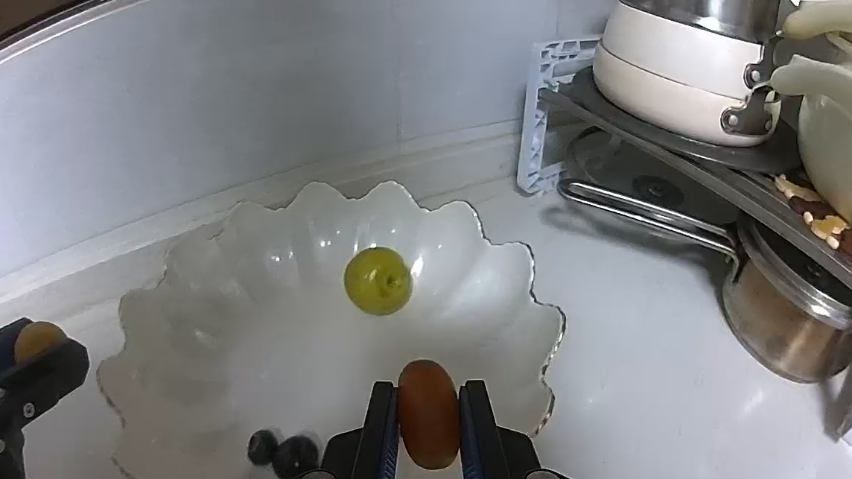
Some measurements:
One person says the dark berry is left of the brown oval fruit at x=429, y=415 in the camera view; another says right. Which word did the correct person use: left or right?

Left

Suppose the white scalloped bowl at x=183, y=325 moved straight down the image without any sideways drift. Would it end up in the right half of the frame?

No

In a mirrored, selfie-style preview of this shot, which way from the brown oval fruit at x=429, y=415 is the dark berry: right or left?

Right

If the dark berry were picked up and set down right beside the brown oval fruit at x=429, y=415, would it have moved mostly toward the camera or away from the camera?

Toward the camera

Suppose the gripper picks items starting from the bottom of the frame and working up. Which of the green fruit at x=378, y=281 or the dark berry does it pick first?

The dark berry

